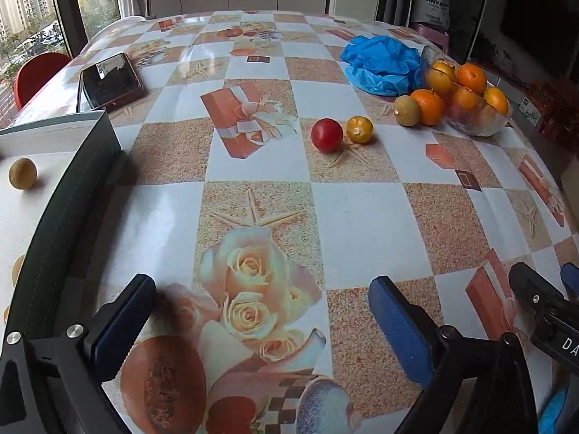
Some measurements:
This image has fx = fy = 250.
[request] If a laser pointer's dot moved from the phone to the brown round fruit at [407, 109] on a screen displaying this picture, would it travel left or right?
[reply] Right.
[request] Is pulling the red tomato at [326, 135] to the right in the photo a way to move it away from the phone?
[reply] Yes.
